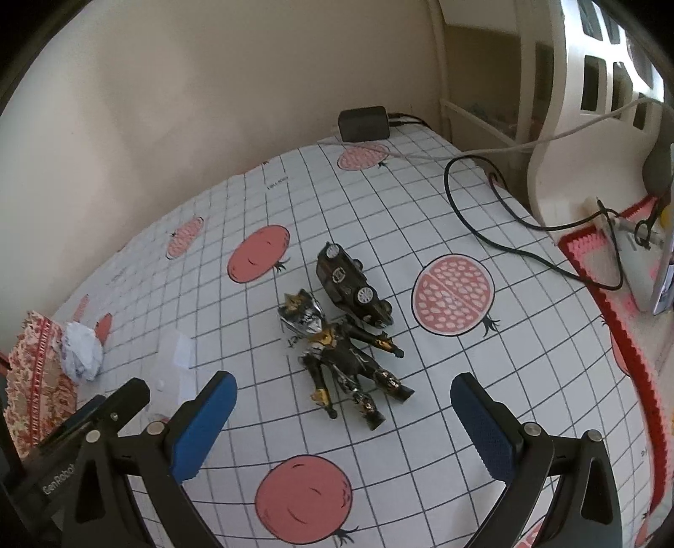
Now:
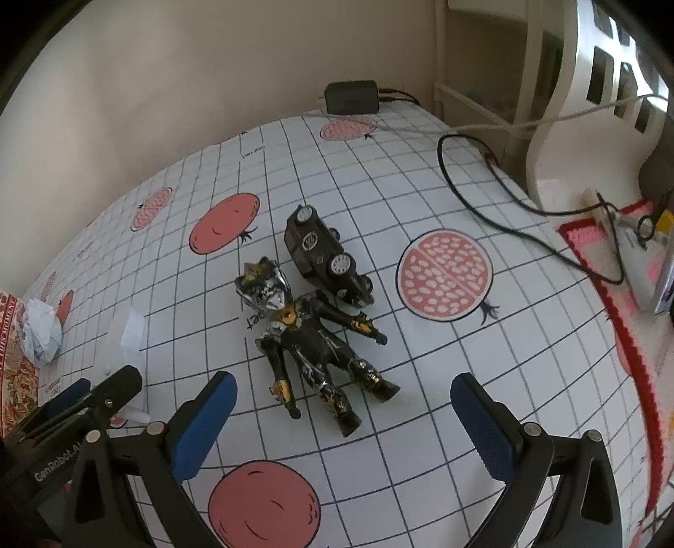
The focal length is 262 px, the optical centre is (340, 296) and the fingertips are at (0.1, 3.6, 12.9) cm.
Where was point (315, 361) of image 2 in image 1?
[348, 373]
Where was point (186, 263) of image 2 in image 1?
[227, 290]
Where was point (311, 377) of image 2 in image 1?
[345, 385]
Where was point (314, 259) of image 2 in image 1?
[343, 291]
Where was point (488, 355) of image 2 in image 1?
[489, 363]
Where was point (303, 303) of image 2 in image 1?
[336, 327]
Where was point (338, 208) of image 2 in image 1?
[359, 238]
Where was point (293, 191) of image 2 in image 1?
[318, 223]
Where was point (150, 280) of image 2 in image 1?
[193, 306]
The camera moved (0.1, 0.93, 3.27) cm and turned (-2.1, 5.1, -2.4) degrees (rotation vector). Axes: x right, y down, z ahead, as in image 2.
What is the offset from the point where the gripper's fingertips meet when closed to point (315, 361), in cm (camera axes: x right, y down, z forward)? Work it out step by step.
Match in image 1: (348, 373)
Lens distortion: small
Without the rotation = (348, 373) rotated by (2.1, -5.1, 2.4) degrees = (322, 363)
Shift in x = 322 - 315 = 7 px, too small to triangulate
Depth: about 11.3 cm
Right of the camera = (x - centre x) * depth / focal length = (315 - 340) * 11.3 / 262 = -1.1 cm
Down from the camera = (y - centre y) * depth / focal length = (361 - 296) * 11.3 / 262 = 2.8 cm
Offset = (right, down, depth) - fingertips = (-1.1, 2.8, 11.3) - (0.1, 3.6, 12.9) = (-1.2, -0.8, -1.6) cm
Between the fingers? maybe
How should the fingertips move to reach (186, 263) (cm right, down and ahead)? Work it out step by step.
Match in image 1: (227, 290)
Lens distortion: too large to triangulate
Depth: about 18.8 cm
Right of the camera: about -12.7 cm
Down from the camera: about -2.7 cm
Offset = (right, down, depth) - fingertips = (-12.7, -2.7, 18.8) - (0.1, 3.6, 12.9) = (-12.8, -6.3, 5.9) cm
Between the fingers? no
